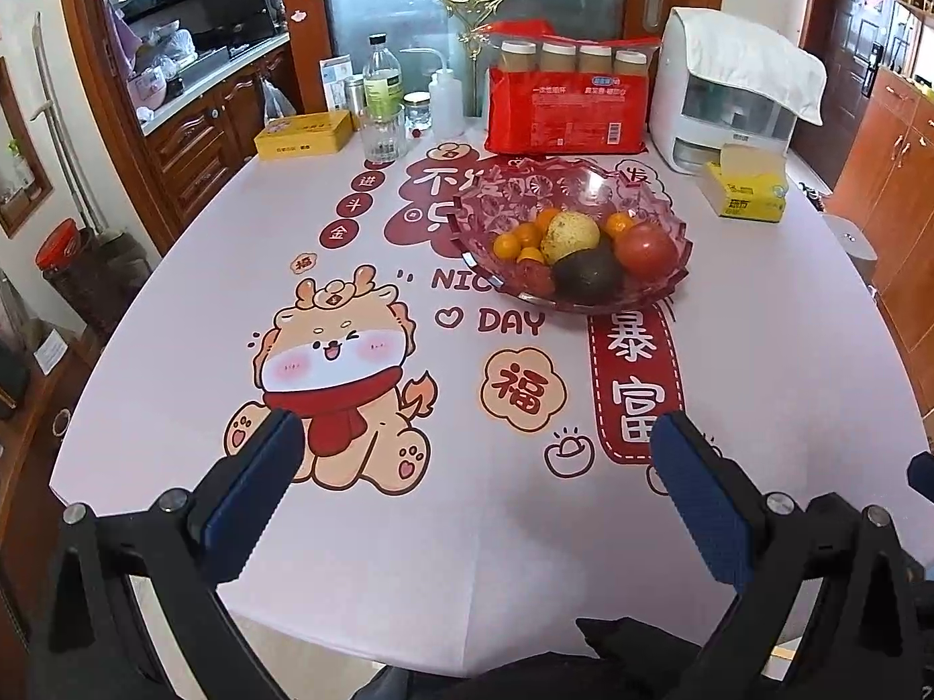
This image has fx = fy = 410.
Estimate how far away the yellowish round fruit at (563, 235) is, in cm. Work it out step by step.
Actual size ≈ 6.7 cm
Edge pixels: (540, 245), (596, 222)
Size in pixels = sqrt((596 - 540)^2 + (245 - 222)^2) = 61 px
Depth = focal length * actual size / size in pixels = 410 * 6.7 / 61 = 45.0 cm
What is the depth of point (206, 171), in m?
1.400
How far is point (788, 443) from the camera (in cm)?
31.7
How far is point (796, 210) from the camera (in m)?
0.596
